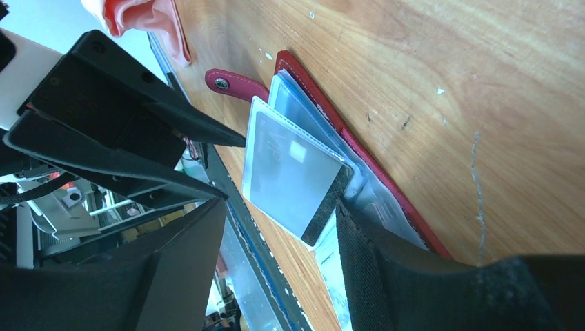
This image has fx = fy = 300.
The side-to-side move that centers the gripper on the pink cloth @ (147, 15) is 16.8 cm left.
The forward offset of the pink cloth @ (147, 15) from the gripper's fingertips along the gripper's axis is 28.6 cm.
